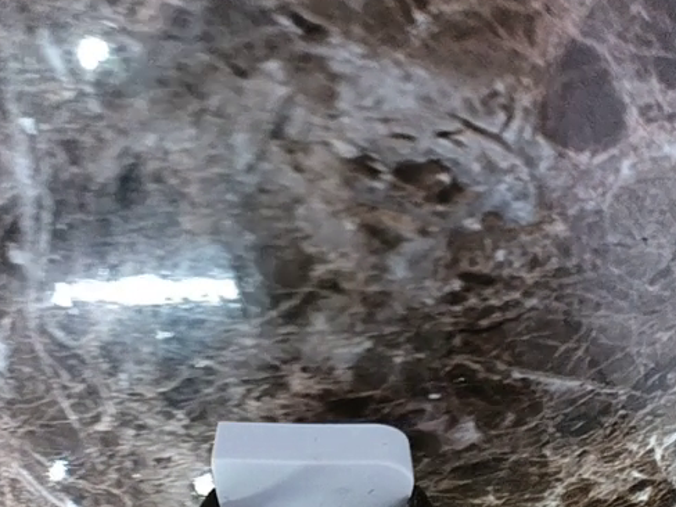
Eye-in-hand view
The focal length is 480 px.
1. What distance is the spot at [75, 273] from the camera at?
About 8.1 centimeters from the camera.
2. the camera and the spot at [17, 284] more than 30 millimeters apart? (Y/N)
Y
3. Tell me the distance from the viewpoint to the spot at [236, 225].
Maybe 7.5 centimeters.
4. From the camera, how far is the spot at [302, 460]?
The camera is 7.8 centimeters from the spot at [302, 460].
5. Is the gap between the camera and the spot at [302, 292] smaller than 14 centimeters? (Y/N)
Y
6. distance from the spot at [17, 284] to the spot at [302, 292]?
That's roughly 6.1 centimeters.
